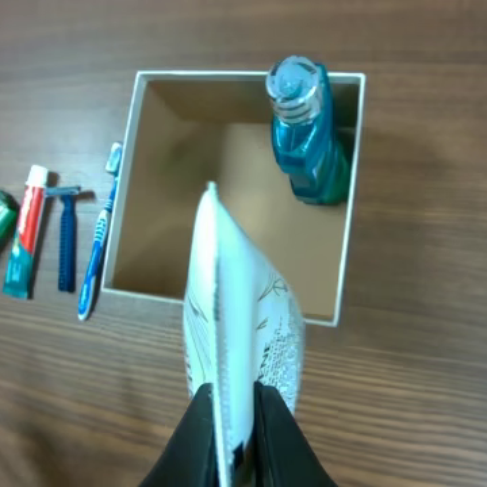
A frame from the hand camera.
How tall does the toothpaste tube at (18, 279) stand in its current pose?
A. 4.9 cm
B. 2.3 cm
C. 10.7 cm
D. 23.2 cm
B

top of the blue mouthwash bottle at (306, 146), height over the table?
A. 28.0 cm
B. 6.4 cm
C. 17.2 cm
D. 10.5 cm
C

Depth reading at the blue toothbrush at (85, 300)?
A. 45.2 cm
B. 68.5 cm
A

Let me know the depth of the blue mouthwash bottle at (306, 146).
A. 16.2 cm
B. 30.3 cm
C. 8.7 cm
B

